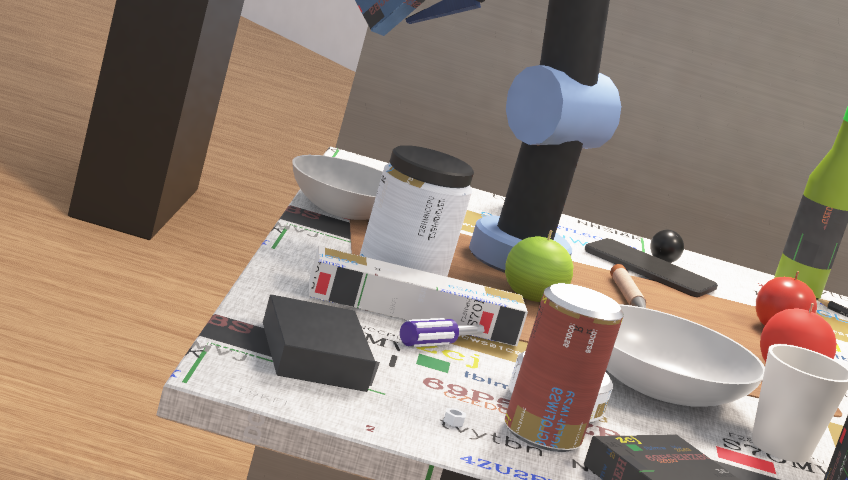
[INFO] distance from camera to the cup @ (797,401): 4.9 feet
[INFO] extra camera distance the marker @ (627,286) compared to the box @ (415,294): 0.9 feet
[INFO] the screwdriver @ (435,332) distance from viewpoint: 5.0 feet
